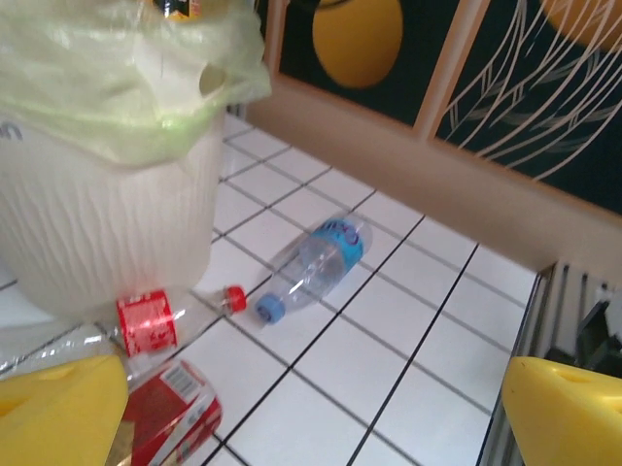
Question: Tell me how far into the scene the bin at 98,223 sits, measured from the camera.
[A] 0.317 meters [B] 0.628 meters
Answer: [A]

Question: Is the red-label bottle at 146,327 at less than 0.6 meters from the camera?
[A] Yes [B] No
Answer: [A]

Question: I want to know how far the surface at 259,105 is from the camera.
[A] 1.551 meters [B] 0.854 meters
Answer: [B]

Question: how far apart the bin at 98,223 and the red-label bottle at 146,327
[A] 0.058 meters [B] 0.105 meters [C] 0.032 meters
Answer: [B]

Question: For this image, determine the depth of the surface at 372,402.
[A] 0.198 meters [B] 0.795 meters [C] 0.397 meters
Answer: [C]

